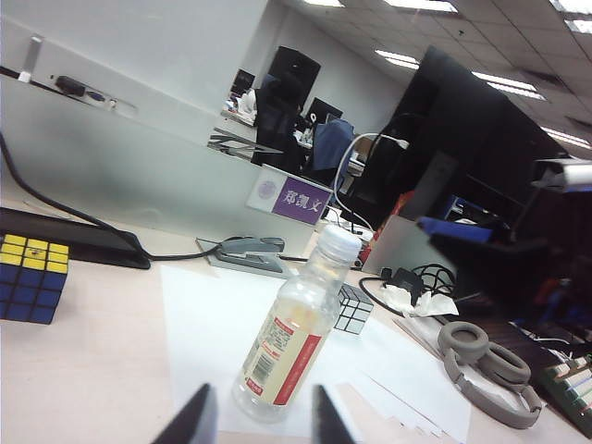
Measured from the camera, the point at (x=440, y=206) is one hundred twenty-three centimetres away.
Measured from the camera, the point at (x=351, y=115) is six hundred sixty-nine centimetres away.
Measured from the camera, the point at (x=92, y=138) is sixty-two centimetres away.
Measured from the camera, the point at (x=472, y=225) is forty-two centimetres away.
